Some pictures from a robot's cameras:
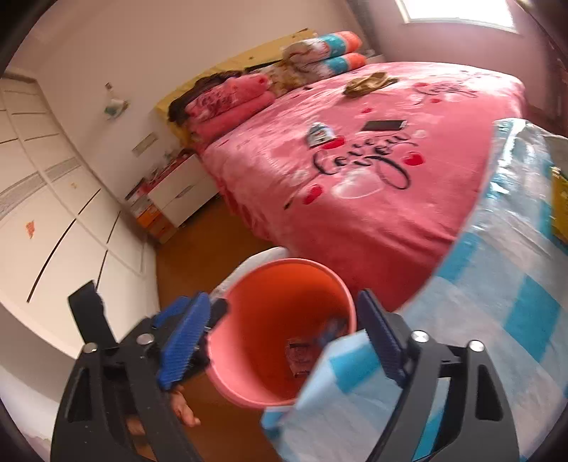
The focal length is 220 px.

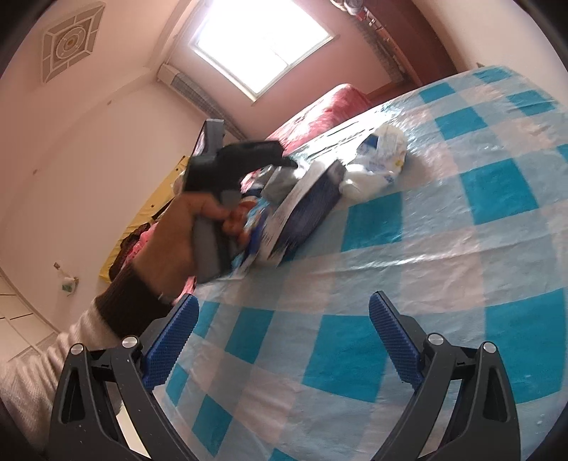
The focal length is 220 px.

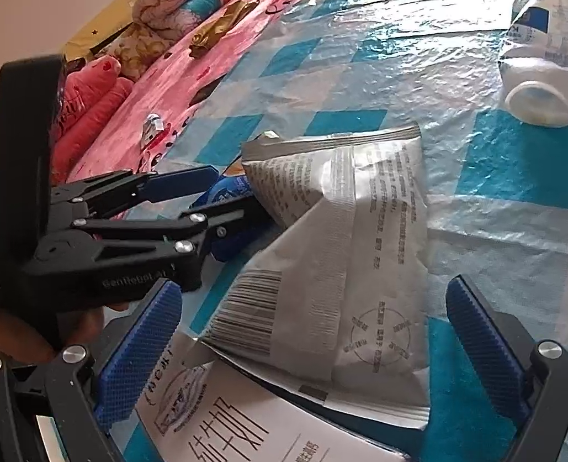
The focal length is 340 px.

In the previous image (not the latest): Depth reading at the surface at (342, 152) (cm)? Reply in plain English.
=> The range from the camera to the surface at (342, 152) is 29.7 cm.
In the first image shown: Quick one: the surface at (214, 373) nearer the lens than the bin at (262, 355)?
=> yes
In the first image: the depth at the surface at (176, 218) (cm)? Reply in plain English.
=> Along the camera's viewing axis, the surface at (176, 218) is 164.9 cm out.
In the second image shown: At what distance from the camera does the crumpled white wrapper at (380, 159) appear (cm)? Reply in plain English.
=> From the lens, the crumpled white wrapper at (380, 159) is about 19.2 cm away.
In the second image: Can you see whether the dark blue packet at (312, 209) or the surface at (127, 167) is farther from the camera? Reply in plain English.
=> Of the dark blue packet at (312, 209) and the surface at (127, 167), the one sitting further away is the surface at (127, 167).
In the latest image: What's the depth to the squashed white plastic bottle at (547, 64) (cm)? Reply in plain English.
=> From the lens, the squashed white plastic bottle at (547, 64) is about 10.9 cm away.
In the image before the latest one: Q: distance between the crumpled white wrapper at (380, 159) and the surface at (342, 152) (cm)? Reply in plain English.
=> The actual distance between the crumpled white wrapper at (380, 159) and the surface at (342, 152) is close to 11.6 cm.
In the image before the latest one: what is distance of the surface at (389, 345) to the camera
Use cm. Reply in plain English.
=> The camera sees the surface at (389, 345) at a depth of 8.1 cm.
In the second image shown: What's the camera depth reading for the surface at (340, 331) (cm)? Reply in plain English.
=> The surface at (340, 331) lies at roughly 13.6 cm from the camera.
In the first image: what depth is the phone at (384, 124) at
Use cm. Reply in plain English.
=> The scene depth at the phone at (384, 124) is 55.1 cm.
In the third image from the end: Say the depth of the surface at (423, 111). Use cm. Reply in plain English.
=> By my estimate, the surface at (423, 111) is 50.9 cm from the camera.
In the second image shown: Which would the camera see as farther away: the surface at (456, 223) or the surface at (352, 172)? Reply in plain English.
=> Between the surface at (456, 223) and the surface at (352, 172), the greater distance from the camera belongs to the surface at (352, 172).
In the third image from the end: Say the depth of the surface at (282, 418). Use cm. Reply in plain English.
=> The range from the camera to the surface at (282, 418) is 12.2 cm.
